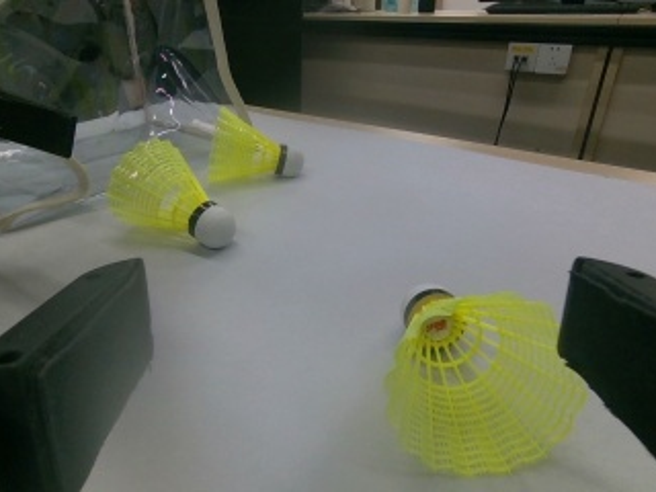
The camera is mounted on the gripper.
the spot at pixel column 634, row 285 further from lens than the spot at pixel column 495, row 277
True or false?
Answer:
False.
the spot at pixel column 445, row 121 further from lens than the spot at pixel column 144, row 203
True or false?
Answer:
True.
the spot at pixel column 552, row 292 further from lens than the spot at pixel column 556, row 171
True or false?
Answer:
False.
what depth is the spot at pixel column 271, row 273 at
Roughly is fine.
Answer:
About 26 centimetres.
Between the spot at pixel column 495, row 277 and the spot at pixel column 556, row 171, what's the distance? Roughly is fine.
Answer:
About 20 centimetres.
